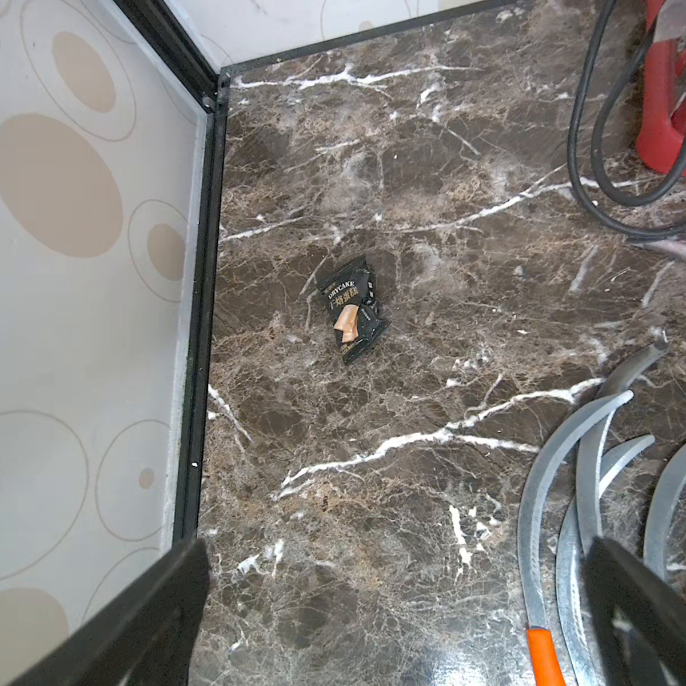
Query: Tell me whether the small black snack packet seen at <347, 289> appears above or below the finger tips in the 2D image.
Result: Above.
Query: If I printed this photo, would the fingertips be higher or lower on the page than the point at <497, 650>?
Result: Higher.
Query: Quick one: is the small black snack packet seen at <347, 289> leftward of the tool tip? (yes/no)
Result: yes
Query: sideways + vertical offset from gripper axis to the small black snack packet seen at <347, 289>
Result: 4.4 cm left, then 2.4 cm down.
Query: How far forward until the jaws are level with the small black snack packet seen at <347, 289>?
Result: 25.3 cm forward.
